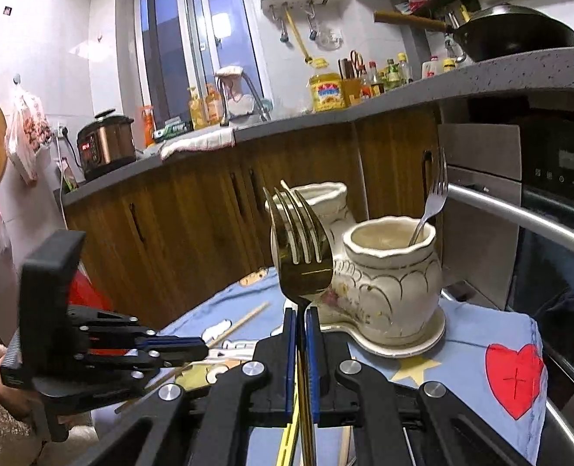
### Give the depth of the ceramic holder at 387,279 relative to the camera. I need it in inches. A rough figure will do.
8 in.

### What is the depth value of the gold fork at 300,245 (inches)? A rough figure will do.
5 in.

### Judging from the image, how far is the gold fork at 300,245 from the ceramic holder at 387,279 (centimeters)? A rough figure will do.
11 cm.

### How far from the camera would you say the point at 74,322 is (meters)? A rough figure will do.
0.17 m.

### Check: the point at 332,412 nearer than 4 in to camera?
Yes.

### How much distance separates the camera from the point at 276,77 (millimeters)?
1287 mm.

